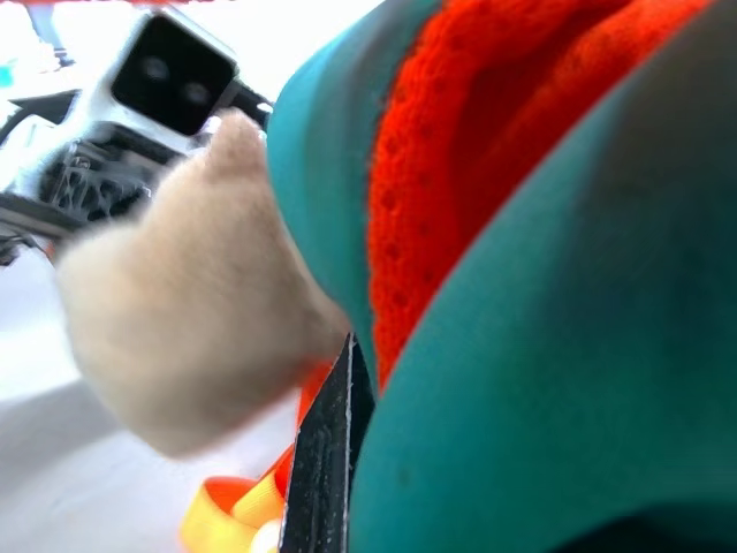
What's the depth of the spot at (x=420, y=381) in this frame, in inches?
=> 2.7 in.
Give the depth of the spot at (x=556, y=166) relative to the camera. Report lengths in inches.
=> Around 2.4 in.
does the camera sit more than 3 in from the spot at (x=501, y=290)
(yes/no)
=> no
